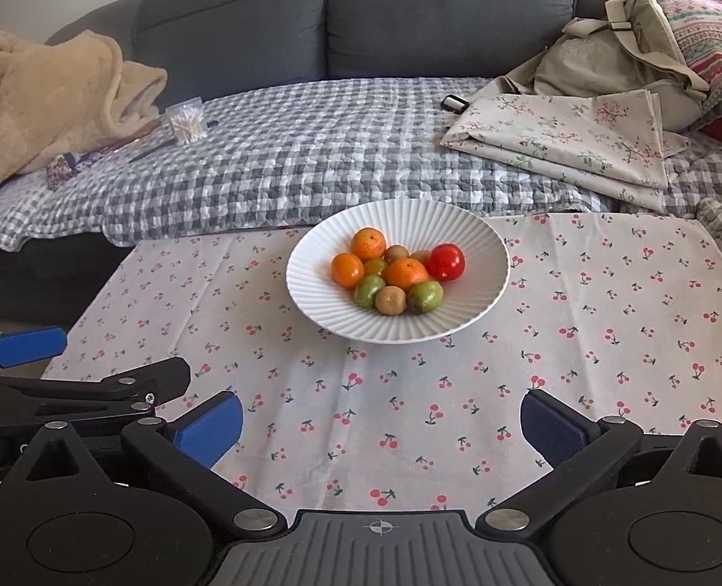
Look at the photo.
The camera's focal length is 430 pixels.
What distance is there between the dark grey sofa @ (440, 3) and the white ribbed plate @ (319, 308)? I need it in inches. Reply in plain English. I get 30.7 inches.
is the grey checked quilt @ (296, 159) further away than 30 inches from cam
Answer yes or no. no
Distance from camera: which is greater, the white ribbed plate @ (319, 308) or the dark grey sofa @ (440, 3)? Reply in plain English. My answer is the dark grey sofa.
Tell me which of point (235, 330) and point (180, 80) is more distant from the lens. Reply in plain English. My answer is point (180, 80).
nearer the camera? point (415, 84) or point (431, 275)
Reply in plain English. The nearer one is point (431, 275).
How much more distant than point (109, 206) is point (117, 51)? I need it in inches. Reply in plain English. Approximately 11.6 inches.
